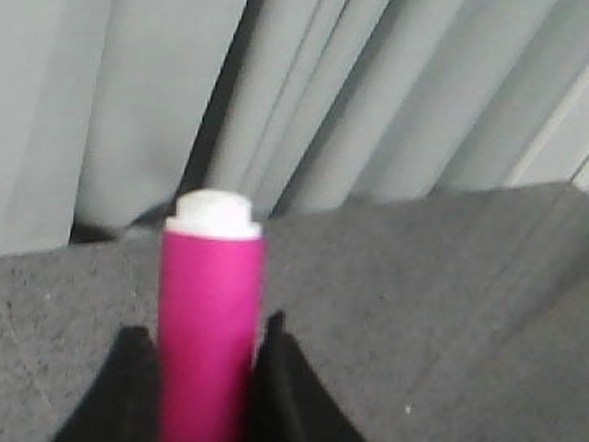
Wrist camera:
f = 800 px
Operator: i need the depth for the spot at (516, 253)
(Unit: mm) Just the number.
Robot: 706
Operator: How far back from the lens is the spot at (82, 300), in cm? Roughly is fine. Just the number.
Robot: 44
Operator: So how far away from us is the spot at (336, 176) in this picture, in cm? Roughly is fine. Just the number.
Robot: 60
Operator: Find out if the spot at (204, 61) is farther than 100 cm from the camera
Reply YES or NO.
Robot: NO
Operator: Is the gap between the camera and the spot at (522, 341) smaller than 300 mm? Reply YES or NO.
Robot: NO
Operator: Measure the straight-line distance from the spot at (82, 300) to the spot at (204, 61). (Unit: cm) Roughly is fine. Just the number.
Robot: 15
